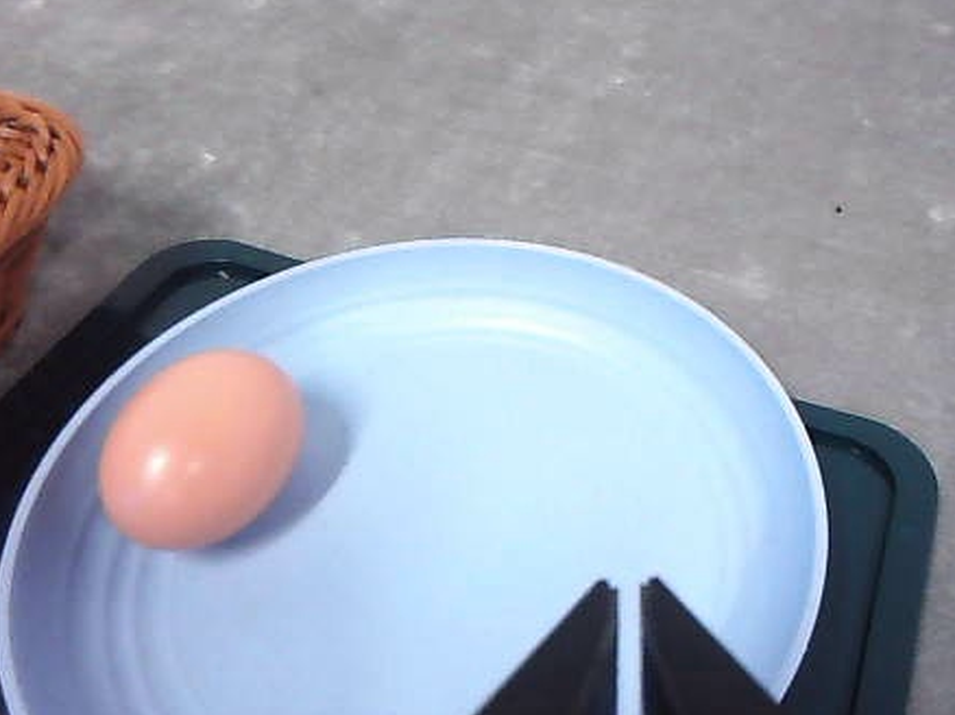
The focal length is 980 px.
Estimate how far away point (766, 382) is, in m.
0.272
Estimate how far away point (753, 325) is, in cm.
34.0
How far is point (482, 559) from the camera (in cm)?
26.4
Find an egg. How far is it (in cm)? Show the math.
Position in the image: (201, 450)
Endpoints: (121, 530), (279, 372)
Size in the image = sqrt((279 - 121)^2 + (530 - 372)^2) = 223 px
Actual size ≈ 5.5 cm
Depth = focal length * actual size / size in the image = 980 * 5.5 / 223 = 24.2 cm
